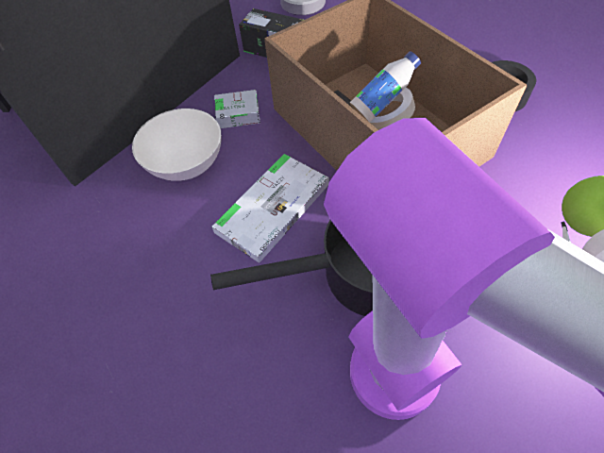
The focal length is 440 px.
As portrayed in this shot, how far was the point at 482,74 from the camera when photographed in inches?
29.73

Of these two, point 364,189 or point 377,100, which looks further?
point 377,100

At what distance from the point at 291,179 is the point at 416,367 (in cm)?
44.2

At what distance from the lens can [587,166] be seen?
0.82 meters

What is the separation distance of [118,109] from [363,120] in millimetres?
484

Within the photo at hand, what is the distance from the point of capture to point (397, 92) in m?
0.79

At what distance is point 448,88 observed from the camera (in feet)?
2.75

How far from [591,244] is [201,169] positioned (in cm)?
61.1

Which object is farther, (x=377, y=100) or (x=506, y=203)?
(x=377, y=100)

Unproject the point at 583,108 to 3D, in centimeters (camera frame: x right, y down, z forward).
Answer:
(58.3, -24.5, 90.5)

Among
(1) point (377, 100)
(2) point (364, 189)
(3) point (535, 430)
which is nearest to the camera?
(2) point (364, 189)

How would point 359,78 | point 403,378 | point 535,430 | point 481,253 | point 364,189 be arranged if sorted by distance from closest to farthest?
1. point 481,253
2. point 364,189
3. point 403,378
4. point 535,430
5. point 359,78

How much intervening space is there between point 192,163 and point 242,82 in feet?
0.85

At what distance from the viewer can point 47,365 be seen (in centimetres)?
66.4

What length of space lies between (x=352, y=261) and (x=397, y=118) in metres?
0.28

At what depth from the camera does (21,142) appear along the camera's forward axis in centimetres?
93.6

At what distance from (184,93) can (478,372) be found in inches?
31.41

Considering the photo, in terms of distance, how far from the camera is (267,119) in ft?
3.07

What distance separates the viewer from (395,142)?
0.26m

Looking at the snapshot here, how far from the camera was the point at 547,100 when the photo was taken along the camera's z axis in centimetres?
92.3

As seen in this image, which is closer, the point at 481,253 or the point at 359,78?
the point at 481,253

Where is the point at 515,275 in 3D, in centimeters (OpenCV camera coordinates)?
(12.0, 2.7, 24.6)

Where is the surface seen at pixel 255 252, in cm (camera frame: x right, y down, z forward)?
(-7.8, 4.3, 72.8)
